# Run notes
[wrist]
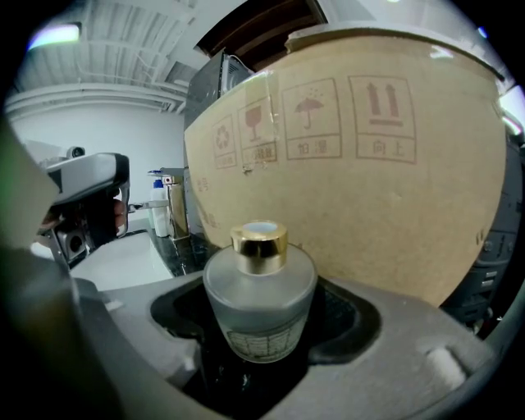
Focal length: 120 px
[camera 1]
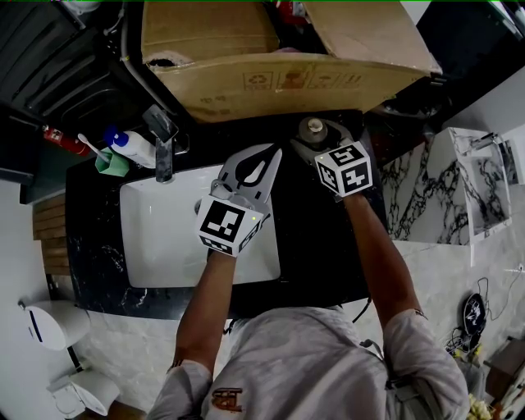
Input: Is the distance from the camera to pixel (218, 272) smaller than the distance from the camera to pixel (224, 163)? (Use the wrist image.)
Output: Yes
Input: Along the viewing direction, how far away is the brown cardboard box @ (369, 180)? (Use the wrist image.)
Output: Approx. 7.9 centimeters
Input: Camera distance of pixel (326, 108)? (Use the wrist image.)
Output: Approx. 7.8 centimeters
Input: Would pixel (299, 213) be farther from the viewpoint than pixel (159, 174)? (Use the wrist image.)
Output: No
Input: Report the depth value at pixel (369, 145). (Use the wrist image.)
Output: Approx. 7.1 centimeters
